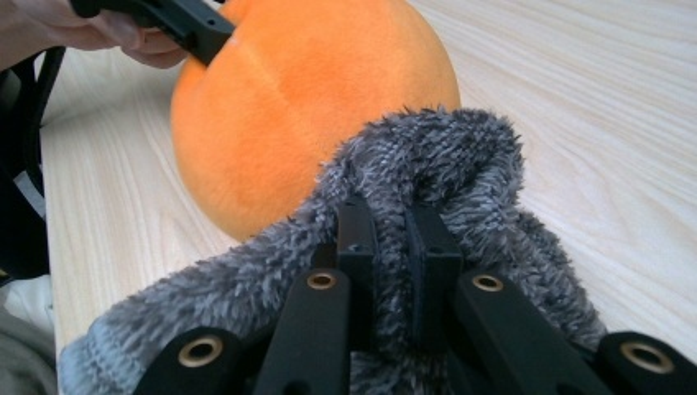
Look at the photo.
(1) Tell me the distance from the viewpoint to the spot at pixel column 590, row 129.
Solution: 7.1 in
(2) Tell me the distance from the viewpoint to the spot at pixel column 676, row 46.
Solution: 8.0 in
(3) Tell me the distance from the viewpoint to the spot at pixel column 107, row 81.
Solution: 13.2 in
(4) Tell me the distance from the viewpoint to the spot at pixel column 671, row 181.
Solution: 6.1 in
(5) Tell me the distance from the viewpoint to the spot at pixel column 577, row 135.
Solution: 7.1 in
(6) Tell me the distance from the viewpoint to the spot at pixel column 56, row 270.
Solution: 8.0 in
